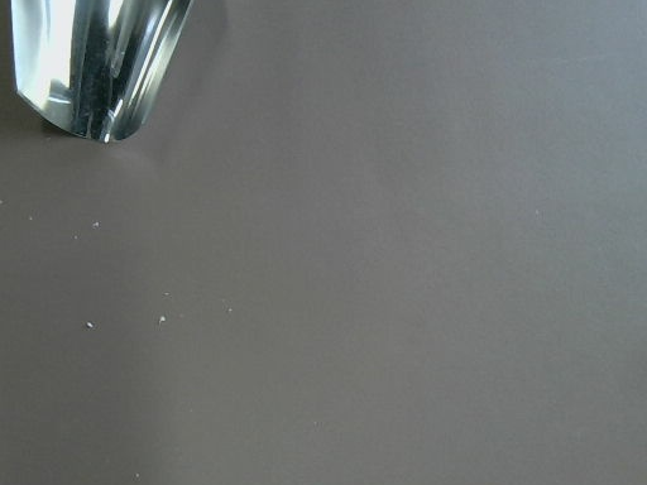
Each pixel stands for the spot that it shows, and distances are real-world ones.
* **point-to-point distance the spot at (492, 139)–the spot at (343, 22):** 10.9 centimeters
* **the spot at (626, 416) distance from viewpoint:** 34.6 centimeters
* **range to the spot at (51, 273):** 31.8 centimeters
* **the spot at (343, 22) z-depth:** 33.2 centimeters
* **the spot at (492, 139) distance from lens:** 33.9 centimeters
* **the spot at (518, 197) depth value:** 34.1 centimeters
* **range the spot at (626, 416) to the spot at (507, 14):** 24.3 centimeters
